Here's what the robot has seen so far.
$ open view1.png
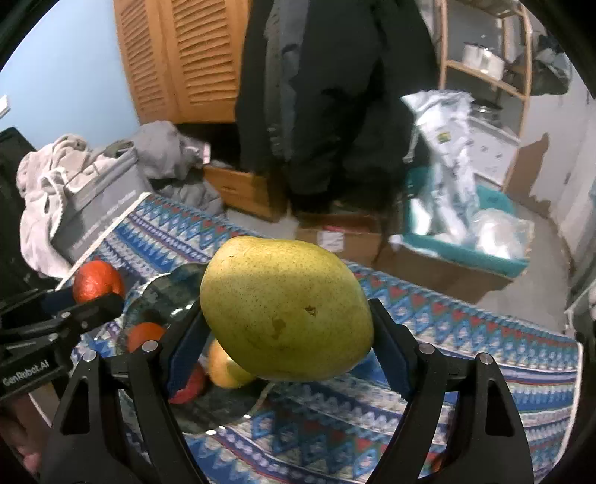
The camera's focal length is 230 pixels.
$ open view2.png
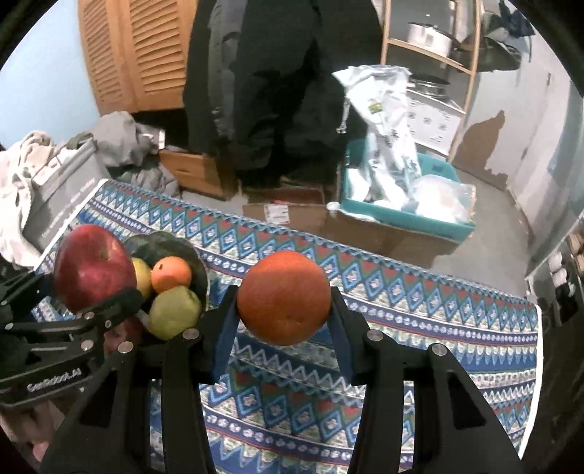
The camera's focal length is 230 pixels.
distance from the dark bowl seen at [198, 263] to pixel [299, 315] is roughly 23.8 cm
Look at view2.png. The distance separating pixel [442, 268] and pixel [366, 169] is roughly 58.5 cm.
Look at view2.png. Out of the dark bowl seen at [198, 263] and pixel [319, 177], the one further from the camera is pixel [319, 177].
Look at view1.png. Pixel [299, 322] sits 8.1 cm from the camera.
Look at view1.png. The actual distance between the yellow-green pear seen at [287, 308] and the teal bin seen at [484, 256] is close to 49.3 cm.
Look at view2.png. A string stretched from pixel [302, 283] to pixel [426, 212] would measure 48.4 cm.
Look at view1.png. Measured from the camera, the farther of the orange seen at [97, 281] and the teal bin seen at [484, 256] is the teal bin.
